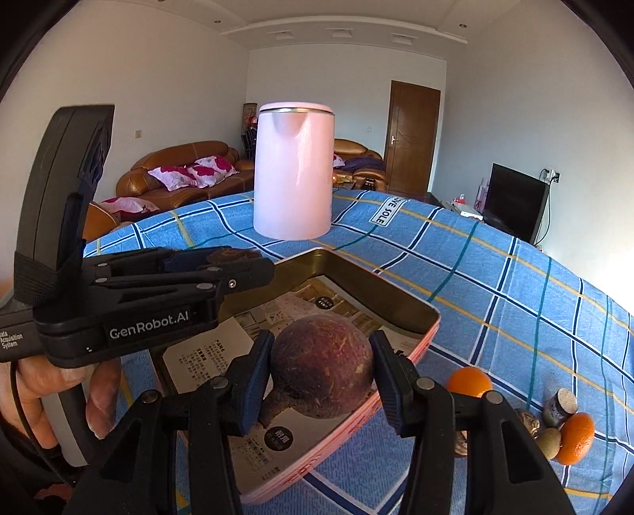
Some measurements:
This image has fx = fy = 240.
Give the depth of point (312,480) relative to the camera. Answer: It's 11 cm away.
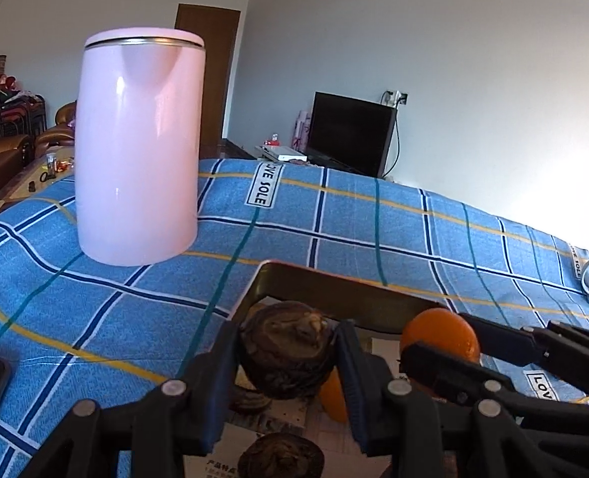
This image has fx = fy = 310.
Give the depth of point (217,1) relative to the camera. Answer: It's 317 cm away.
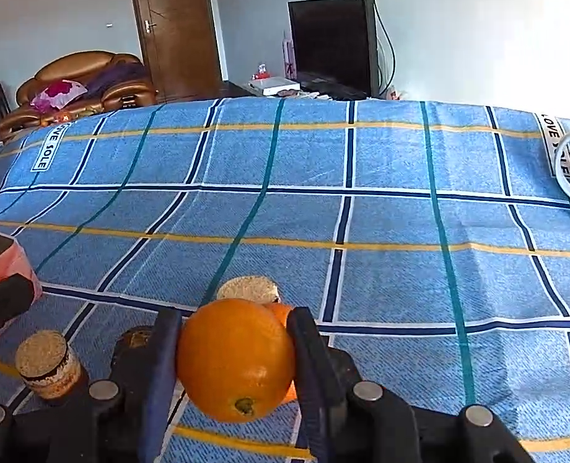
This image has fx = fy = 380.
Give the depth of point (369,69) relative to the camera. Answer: It's 146 cm away.
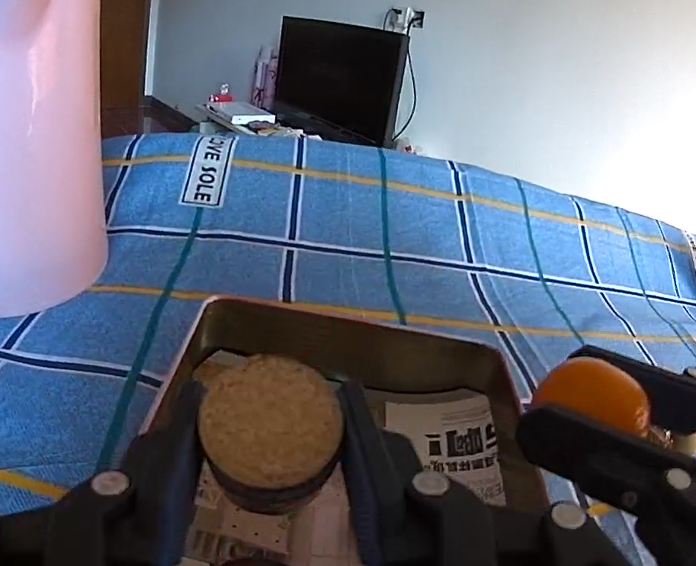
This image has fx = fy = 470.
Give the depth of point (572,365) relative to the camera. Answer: It's 12 cm away.
